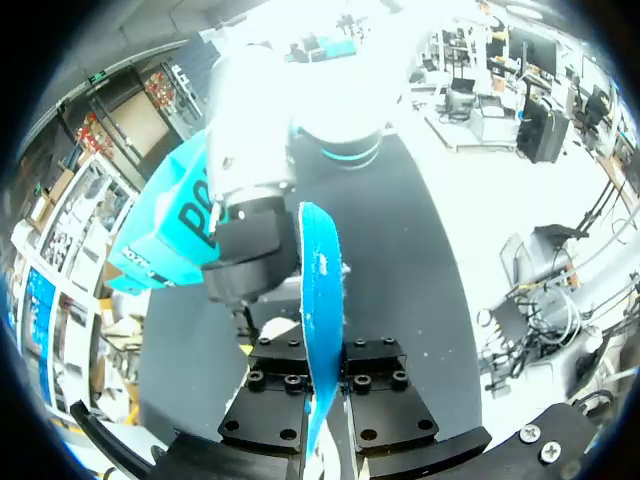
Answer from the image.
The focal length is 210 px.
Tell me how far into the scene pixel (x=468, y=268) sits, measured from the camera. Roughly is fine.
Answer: around 85 centimeters
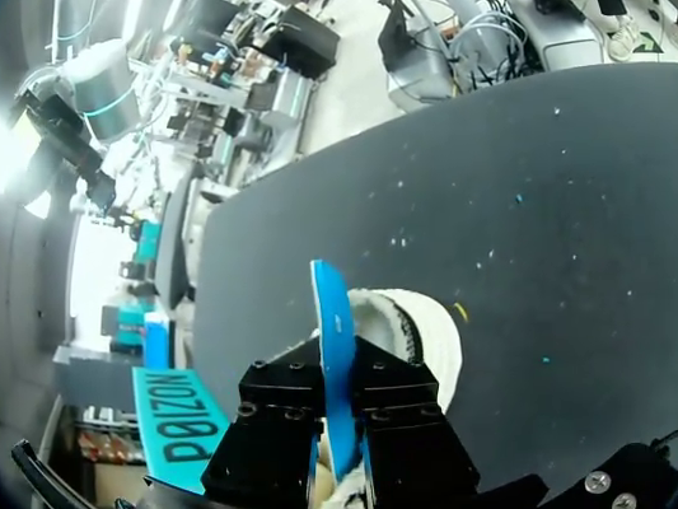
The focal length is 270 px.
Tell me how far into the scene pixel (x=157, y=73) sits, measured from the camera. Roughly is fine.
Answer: around 114 centimeters
